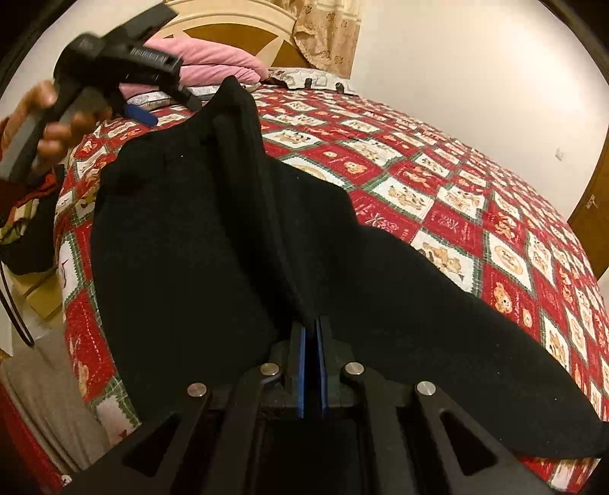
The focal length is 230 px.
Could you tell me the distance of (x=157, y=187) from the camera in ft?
0.515

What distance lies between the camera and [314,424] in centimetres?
8.7

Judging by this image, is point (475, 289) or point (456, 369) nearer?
point (456, 369)

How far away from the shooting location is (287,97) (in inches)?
27.58

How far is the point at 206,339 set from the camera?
0.106 m

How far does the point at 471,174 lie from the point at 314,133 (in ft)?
1.464

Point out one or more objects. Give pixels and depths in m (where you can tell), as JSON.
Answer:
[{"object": "quilt", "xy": [456, 213], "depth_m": 0.285}, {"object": "pants", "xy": [190, 228], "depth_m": 0.140}, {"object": "wooden headboard", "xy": [243, 30]}]

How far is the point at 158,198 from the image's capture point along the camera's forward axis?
152 mm

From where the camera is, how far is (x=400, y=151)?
0.439 meters

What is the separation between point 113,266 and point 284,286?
4.60 inches

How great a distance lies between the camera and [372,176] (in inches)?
11.85

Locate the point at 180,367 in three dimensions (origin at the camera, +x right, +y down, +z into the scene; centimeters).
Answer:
(-6.2, 5.1, 9.4)

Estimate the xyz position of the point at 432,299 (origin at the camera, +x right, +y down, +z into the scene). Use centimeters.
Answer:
(8.6, 2.6, 14.3)

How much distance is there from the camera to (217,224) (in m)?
0.142

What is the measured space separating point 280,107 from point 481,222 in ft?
1.828

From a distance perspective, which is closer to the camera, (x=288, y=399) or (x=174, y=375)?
(x=288, y=399)

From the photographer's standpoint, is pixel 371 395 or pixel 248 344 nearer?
pixel 371 395

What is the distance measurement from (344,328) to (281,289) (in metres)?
0.041
